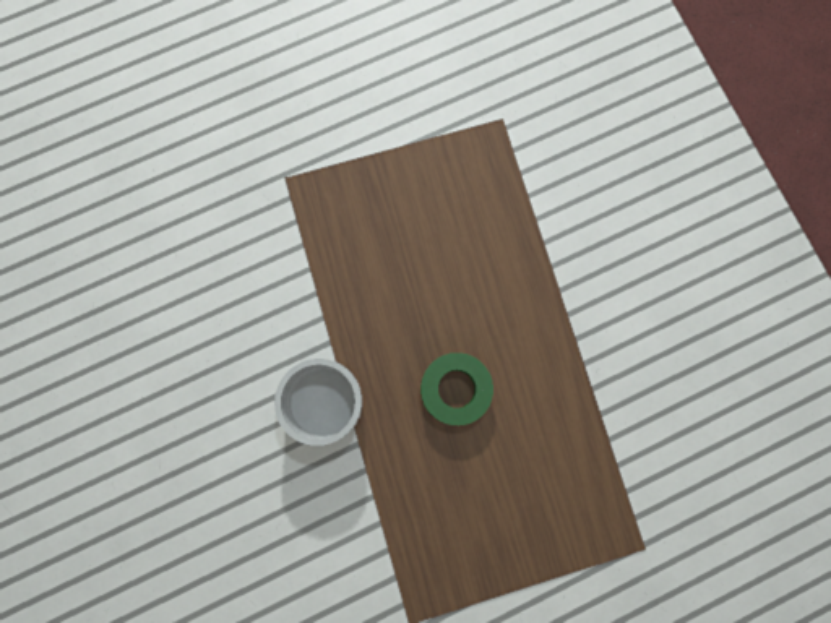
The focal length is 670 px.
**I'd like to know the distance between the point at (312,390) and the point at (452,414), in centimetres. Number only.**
11.9

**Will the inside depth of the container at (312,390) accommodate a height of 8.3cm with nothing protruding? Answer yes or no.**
No

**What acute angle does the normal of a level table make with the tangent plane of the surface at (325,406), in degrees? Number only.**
90

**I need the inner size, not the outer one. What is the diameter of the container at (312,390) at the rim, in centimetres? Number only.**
5.8

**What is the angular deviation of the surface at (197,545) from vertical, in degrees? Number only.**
90

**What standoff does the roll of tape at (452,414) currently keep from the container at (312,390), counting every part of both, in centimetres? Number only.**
4.9

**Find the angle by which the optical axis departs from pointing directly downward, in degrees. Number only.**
9

